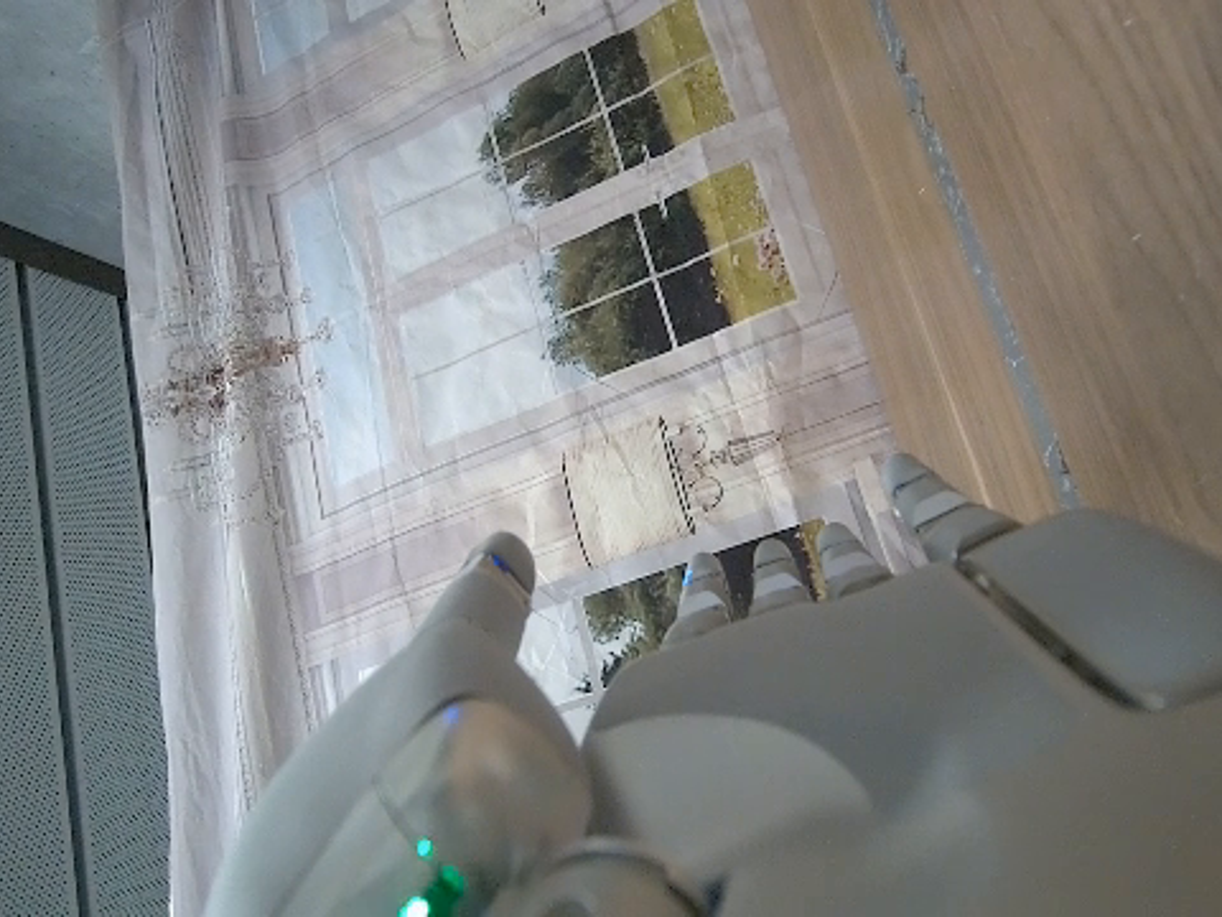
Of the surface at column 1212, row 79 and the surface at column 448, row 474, the surface at column 1212, row 79 is lower.
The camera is 128 mm above the work surface.
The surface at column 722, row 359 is 128 mm above the work surface.
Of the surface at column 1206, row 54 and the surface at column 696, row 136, the surface at column 696, row 136 is higher.
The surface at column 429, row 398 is 439 mm above the work surface.
